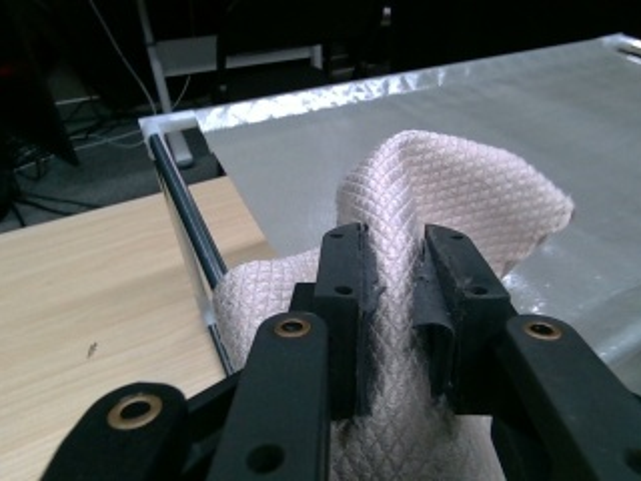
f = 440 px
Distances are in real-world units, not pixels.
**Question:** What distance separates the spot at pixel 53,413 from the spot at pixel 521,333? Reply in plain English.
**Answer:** Somewhere around 0.379 m.

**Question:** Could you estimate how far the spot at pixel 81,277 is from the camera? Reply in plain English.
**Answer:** I'd say 0.456 m.

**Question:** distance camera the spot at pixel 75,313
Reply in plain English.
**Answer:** 0.419 m from the camera.

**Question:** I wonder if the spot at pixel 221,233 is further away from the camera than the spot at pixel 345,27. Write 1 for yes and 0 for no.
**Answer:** 0

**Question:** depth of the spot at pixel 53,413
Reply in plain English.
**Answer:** Close to 0.344 m.

